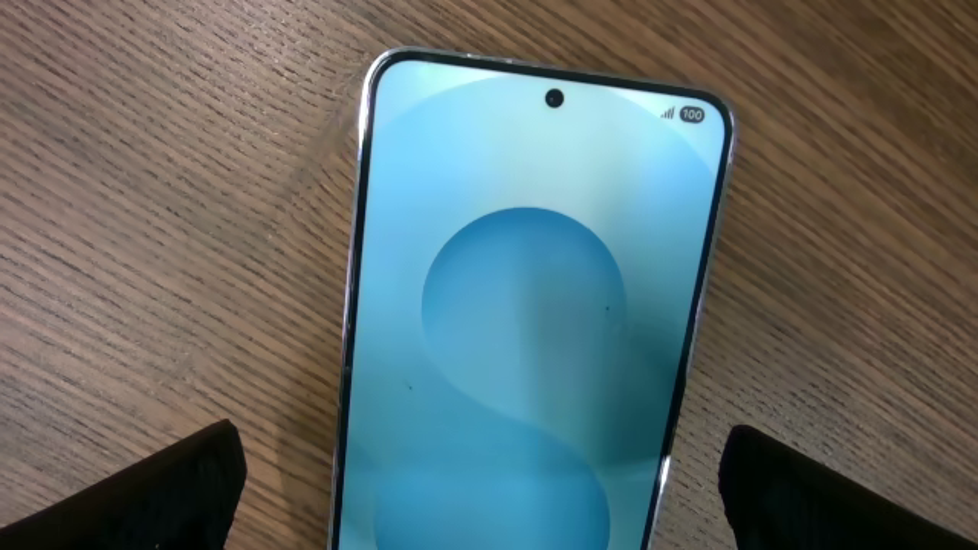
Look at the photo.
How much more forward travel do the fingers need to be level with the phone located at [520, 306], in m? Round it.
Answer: approximately 0.02 m
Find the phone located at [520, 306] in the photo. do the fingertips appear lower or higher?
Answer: lower
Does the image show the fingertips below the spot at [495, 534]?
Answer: no
